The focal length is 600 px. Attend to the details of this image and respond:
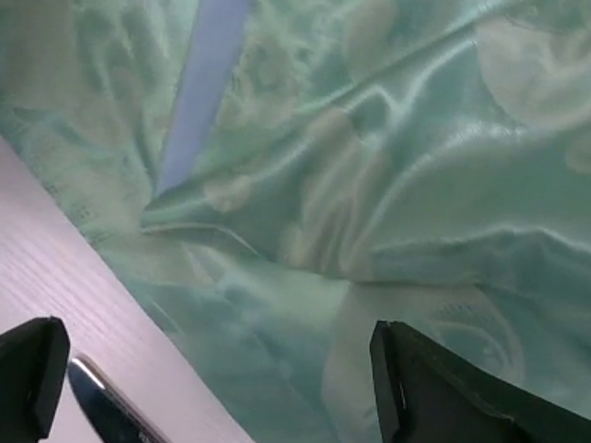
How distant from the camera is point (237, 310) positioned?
9.04 inches

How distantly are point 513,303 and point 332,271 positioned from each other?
0.068 m

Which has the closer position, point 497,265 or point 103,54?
point 497,265

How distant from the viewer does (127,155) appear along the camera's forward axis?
8.86 inches

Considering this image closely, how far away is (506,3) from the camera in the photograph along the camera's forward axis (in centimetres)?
21.9

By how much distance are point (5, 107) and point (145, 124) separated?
55 millimetres

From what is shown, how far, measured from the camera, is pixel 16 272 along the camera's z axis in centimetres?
23.8

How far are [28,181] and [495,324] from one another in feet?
0.624

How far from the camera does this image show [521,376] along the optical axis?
0.231 meters

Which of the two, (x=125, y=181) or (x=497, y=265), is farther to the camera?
(x=125, y=181)

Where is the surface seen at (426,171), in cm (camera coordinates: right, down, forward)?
(4.6, -1.7, 21.8)

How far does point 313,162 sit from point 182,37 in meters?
0.069

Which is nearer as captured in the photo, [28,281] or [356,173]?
[356,173]

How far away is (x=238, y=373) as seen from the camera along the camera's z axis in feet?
0.759

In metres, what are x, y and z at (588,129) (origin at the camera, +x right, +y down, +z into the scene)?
(0.100, -0.031, 0.217)

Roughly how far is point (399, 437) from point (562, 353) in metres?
0.122

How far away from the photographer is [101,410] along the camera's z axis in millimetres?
245

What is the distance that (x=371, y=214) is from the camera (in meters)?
0.207

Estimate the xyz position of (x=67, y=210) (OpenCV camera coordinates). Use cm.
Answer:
(-8.8, -0.4, 22.5)

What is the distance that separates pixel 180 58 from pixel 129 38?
2.1 centimetres

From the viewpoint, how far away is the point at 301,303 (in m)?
0.231
